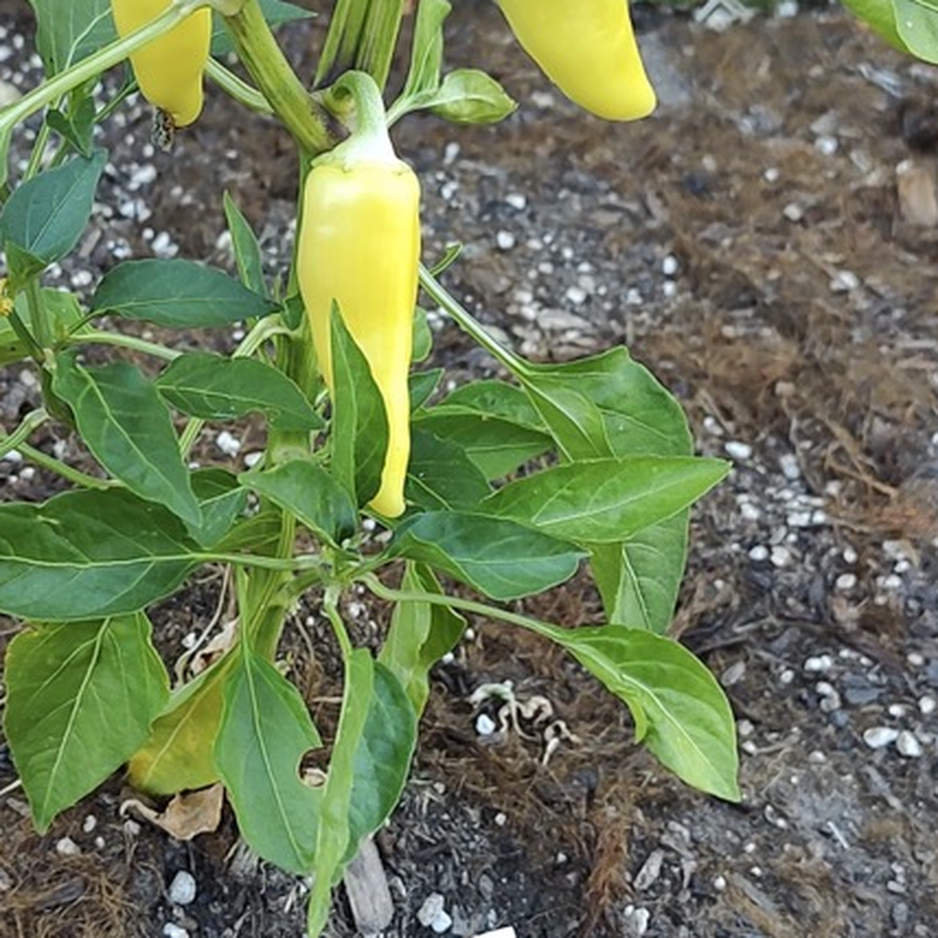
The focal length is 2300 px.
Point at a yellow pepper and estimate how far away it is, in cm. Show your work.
Position in the image: (367, 277)
Opposite edges: (367, 110), (389, 518)
Span in pixels = √((389 − 367)² + (518 − 110)²) = 409 px
True span ≈ 10.1 cm
Depth = focal length × true span / span in pixels = 2300 × 10.1 / 409 = 56.8 cm
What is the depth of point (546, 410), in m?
0.70
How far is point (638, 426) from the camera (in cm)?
71.0
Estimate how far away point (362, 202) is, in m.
0.56
